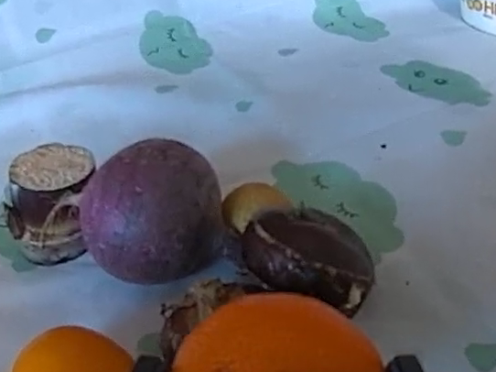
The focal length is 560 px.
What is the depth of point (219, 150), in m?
0.256
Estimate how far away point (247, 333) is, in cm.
10.7
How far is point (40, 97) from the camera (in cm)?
30.6
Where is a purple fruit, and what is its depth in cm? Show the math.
Location: (152, 202)
Opposite edges: (150, 139), (150, 283)
Size in pixels = 283 - 139 = 144 px
Physical size ~ 4.7 cm
Depth = focal length * physical size / size in pixels = 560 * 4.7 / 144 = 18.3 cm
